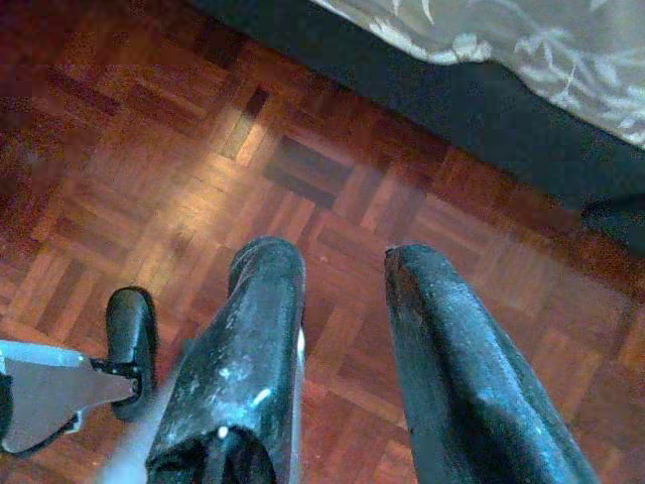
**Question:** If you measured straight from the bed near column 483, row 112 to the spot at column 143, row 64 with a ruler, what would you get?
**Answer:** 0.533 meters

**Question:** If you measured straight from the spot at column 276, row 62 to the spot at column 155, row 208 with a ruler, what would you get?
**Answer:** 0.313 meters

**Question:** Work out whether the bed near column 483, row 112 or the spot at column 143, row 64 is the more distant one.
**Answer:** the spot at column 143, row 64

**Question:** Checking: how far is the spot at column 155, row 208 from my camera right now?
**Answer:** 0.649 meters

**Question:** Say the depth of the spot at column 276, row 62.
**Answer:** 0.667 meters

